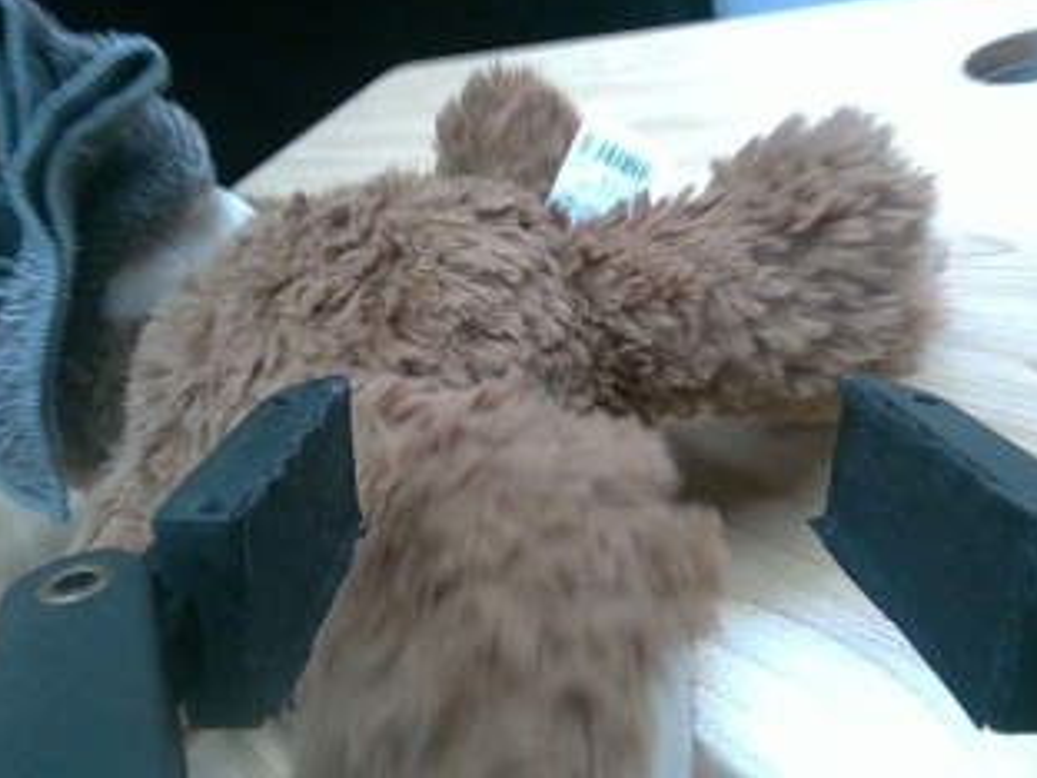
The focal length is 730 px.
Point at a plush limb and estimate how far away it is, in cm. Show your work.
Location: (752, 284)
Edge pixels: (600, 371), (931, 202)
Size in the image = √((931 − 600)² + (371 − 202)²) = 372 px
Physical size ≈ 8.7 cm
Depth = focal length × physical size / size in the image = 730 × 8.7 / 372 = 17.1 cm
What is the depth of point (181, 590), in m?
0.068
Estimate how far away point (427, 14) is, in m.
1.329
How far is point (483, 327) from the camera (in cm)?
16.2
